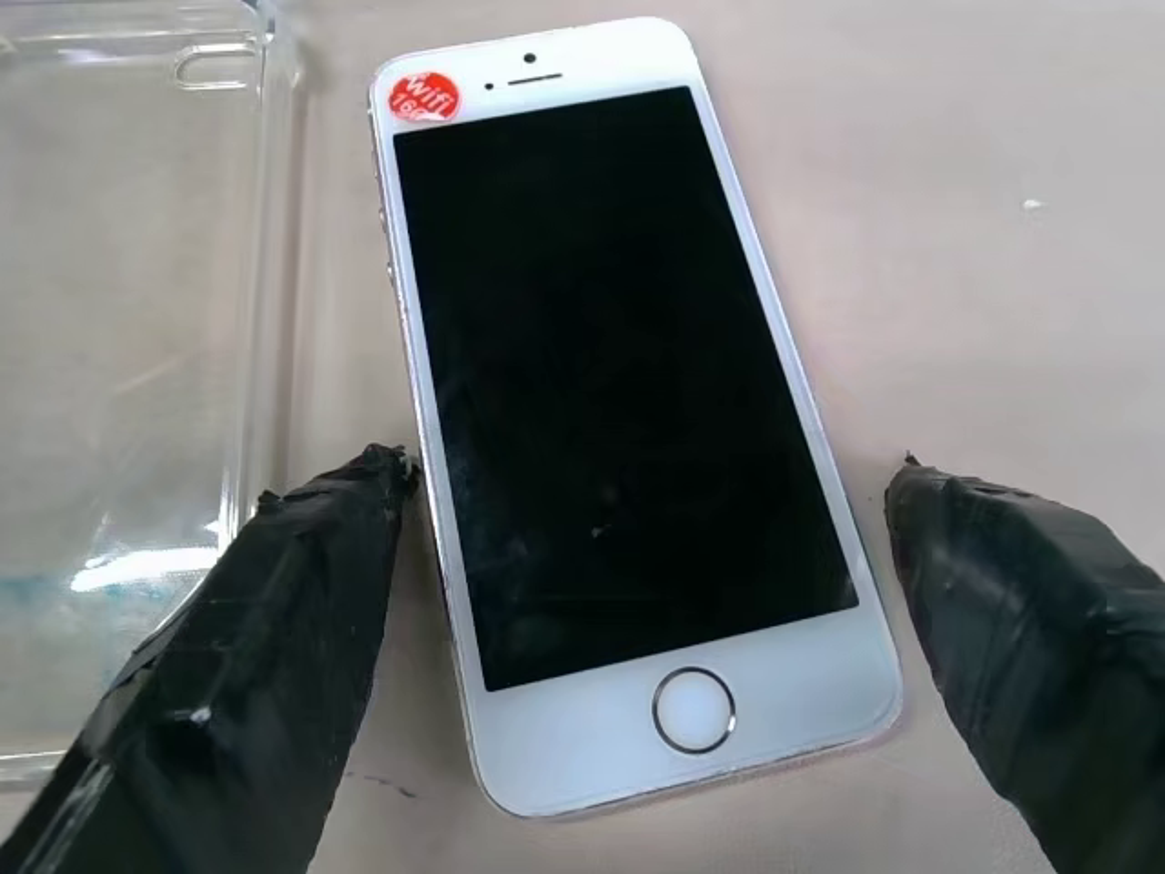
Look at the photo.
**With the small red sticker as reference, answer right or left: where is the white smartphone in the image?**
Right.

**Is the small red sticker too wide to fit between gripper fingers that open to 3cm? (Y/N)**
N.

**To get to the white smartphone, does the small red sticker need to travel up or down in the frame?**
Down.

